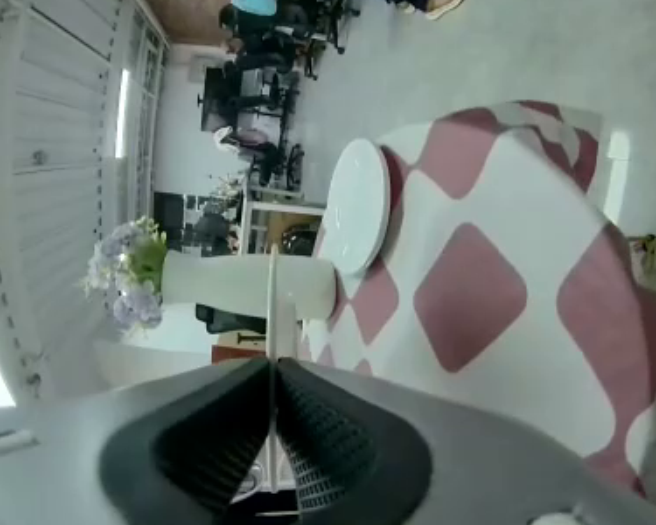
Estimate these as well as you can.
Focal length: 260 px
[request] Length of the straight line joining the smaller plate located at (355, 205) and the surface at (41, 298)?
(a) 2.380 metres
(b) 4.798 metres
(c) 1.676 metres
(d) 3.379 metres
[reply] (d) 3.379 metres
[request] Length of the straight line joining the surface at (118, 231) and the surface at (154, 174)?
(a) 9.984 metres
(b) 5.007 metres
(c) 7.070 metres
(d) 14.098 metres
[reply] (b) 5.007 metres
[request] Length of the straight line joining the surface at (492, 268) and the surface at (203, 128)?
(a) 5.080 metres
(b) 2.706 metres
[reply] (a) 5.080 metres
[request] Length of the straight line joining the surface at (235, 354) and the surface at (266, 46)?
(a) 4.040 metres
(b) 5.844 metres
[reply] (a) 4.040 metres
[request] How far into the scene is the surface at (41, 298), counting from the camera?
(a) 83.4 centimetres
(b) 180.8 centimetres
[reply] (b) 180.8 centimetres
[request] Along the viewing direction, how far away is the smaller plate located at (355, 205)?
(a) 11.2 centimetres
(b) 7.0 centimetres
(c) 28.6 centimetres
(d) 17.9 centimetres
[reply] (c) 28.6 centimetres
